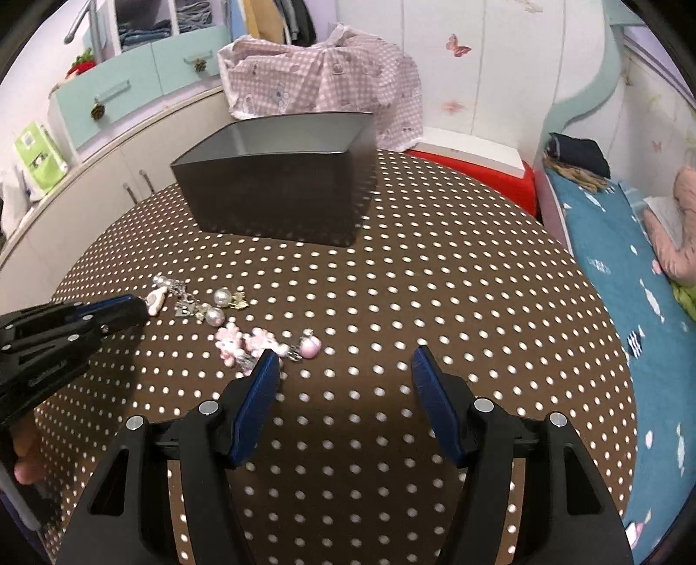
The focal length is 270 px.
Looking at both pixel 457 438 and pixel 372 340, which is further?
pixel 372 340

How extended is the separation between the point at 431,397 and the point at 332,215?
12.1cm

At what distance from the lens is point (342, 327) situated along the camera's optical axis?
0.472 ft

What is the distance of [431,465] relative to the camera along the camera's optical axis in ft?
0.311

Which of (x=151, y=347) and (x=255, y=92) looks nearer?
(x=151, y=347)

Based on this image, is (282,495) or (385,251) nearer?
(282,495)

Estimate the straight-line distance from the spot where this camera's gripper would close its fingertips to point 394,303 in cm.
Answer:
4.6

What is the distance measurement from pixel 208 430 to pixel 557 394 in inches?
6.34

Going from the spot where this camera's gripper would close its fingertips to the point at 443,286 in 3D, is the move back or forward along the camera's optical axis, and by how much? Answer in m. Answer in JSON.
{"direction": "forward", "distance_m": 0.026}

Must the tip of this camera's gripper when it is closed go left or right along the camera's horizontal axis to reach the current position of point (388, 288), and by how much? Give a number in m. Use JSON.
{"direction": "right", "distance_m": 0.026}

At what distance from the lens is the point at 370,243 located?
0.183m

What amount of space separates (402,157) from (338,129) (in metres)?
0.134

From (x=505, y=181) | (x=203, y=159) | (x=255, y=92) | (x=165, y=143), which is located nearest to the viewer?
(x=203, y=159)

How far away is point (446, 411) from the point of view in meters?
0.074

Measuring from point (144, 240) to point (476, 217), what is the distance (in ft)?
1.040

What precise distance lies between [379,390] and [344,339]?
3.3 cm

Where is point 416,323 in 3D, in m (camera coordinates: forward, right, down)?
(0.143, 0.040, 0.019)

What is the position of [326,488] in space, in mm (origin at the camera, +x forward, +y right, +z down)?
(93, -7, 86)

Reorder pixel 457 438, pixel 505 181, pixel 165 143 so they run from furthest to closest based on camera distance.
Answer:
pixel 505 181
pixel 165 143
pixel 457 438

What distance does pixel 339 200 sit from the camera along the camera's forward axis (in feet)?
0.504

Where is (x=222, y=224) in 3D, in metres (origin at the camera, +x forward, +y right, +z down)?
(0.199, -0.098, -0.052)

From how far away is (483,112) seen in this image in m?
1.029

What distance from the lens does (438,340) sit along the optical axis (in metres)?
0.134

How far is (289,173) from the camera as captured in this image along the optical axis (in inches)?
5.73

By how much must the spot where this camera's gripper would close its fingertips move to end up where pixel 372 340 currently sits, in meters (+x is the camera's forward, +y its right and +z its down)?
(0.008, 0.014, -0.010)

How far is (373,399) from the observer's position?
11.8cm

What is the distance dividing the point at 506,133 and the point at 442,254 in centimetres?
142.9
